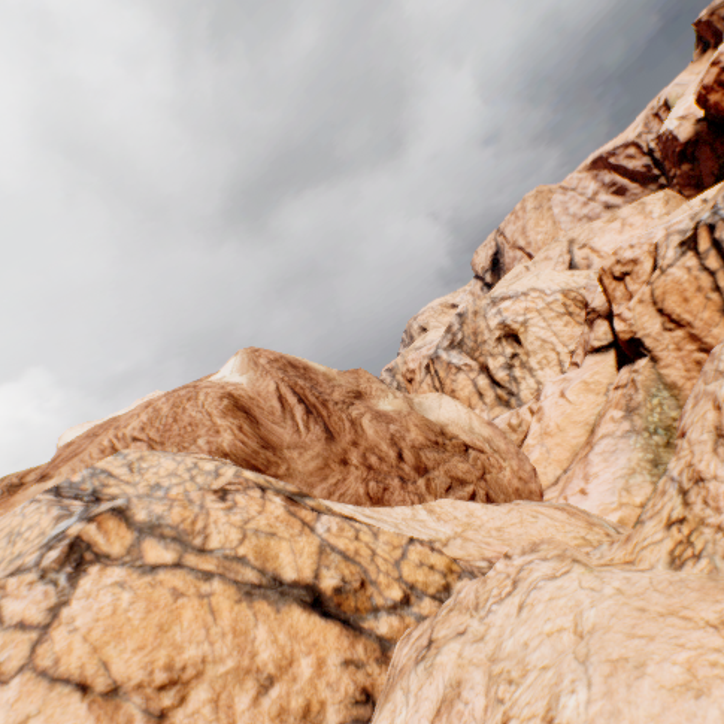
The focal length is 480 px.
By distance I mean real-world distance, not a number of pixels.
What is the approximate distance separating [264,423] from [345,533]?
19.1 ft

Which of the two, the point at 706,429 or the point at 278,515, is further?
the point at 278,515

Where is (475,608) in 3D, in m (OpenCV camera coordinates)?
(1.58, 3.38, 6.42)

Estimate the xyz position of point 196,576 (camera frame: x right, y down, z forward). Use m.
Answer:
(-2.44, 3.23, 7.37)

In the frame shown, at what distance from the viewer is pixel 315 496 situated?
1387cm

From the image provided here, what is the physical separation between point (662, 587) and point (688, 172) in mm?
71833

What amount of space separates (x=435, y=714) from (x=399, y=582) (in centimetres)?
347

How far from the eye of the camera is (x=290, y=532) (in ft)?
28.9

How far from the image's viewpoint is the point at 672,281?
20.2 metres

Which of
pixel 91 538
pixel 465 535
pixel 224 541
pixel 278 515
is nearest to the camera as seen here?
pixel 91 538

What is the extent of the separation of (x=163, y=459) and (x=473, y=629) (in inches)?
293

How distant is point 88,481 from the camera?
9774mm

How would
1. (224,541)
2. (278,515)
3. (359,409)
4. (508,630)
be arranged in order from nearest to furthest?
(508,630) < (224,541) < (278,515) < (359,409)

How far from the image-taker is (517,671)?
498cm

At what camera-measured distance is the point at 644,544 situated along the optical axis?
18.7 ft

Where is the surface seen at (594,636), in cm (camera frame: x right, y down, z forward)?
(229, 269, 448)

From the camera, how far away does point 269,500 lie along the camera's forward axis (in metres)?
9.84

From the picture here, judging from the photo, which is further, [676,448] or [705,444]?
[676,448]

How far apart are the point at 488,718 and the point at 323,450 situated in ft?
33.1

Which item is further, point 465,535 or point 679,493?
point 465,535

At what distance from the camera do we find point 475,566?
37.3 feet

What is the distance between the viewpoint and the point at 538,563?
20.2 feet

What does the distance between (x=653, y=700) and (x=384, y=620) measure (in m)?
5.24
